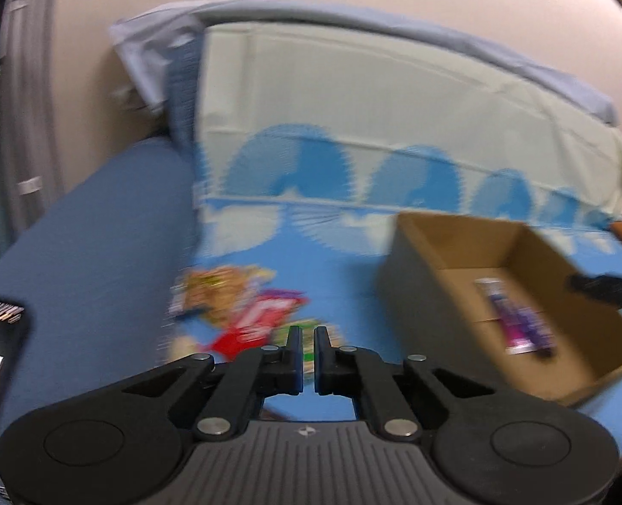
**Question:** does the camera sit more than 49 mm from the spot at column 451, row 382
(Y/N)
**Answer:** Y

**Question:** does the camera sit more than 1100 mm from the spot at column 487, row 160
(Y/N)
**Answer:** N

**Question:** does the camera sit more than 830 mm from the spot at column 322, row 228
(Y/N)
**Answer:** N

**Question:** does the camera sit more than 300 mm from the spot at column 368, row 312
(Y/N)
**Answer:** Y

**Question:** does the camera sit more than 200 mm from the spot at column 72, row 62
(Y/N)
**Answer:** Y

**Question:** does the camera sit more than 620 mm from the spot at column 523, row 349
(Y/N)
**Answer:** N

